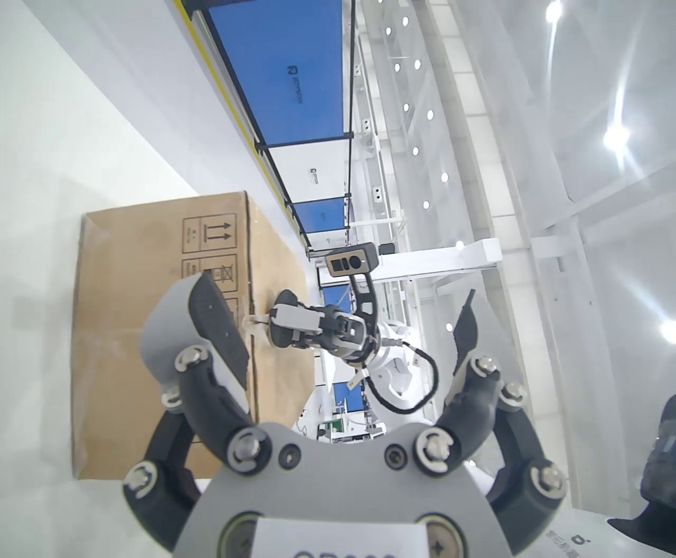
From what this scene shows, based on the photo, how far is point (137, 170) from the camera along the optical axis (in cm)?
30.2

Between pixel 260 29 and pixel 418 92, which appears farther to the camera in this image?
pixel 418 92

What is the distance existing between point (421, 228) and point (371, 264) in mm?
6737

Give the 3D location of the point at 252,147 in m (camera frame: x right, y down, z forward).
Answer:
(-1.007, -1.436, 2.701)

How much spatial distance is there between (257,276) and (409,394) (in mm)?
264

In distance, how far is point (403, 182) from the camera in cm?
668.8

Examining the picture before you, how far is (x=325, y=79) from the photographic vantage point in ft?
7.121

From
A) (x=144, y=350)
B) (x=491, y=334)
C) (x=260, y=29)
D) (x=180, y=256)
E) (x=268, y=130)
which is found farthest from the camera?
(x=268, y=130)

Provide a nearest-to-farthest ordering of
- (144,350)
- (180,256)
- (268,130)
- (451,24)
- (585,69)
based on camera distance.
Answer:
(144,350)
(180,256)
(268,130)
(585,69)
(451,24)

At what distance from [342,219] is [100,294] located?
475.0cm

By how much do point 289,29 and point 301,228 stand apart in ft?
10.843

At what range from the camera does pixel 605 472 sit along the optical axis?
3.553 m

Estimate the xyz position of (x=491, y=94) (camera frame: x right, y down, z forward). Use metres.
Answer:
(2.995, -3.770, 4.934)

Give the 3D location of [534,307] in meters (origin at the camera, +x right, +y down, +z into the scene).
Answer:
(3.605, 0.543, 4.699)

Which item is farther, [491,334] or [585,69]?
[585,69]

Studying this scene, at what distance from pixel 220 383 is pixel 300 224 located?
4.897m

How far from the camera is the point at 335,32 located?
181.0cm

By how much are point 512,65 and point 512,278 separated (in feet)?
12.951

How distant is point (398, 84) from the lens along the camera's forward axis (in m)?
6.020

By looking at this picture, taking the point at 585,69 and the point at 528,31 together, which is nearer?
the point at 585,69

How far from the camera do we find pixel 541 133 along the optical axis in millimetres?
4146

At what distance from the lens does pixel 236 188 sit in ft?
7.171

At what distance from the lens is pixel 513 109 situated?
453.6cm
